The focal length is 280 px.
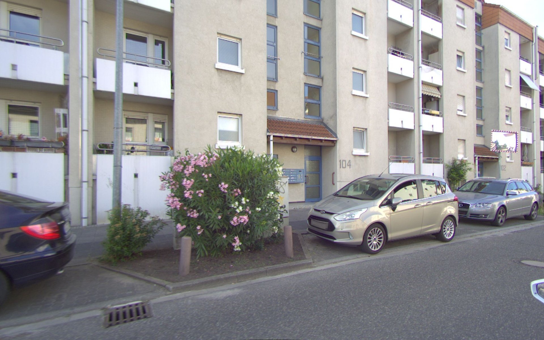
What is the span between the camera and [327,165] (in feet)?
43.4

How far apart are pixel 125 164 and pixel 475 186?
1265 centimetres

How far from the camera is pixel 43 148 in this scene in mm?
7684

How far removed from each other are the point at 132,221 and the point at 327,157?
9.69 meters

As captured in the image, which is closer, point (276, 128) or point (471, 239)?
point (471, 239)

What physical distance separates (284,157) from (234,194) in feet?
25.9

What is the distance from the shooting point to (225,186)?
15.8 ft

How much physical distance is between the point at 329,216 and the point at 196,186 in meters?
2.73

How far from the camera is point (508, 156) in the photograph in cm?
2164

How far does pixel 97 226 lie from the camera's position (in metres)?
7.93

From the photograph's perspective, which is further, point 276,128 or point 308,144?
point 308,144

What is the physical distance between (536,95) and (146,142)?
34.1 meters

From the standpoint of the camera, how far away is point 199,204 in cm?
460

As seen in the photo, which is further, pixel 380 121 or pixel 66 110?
pixel 380 121

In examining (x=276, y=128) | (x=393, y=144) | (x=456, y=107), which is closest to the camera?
(x=276, y=128)

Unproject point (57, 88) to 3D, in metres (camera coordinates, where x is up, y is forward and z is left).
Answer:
(2.33, 8.11, 6.32)

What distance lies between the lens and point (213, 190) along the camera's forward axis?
4839 mm

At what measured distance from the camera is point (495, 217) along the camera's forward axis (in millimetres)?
8792

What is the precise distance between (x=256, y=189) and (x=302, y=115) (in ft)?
28.3

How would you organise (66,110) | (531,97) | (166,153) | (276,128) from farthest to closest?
(531,97) > (276,128) > (166,153) > (66,110)

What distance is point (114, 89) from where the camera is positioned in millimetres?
5278

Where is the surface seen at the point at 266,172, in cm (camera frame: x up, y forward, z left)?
(-2, 548, 14)

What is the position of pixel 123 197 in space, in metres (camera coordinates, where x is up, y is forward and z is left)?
(-0.75, 8.39, 4.52)
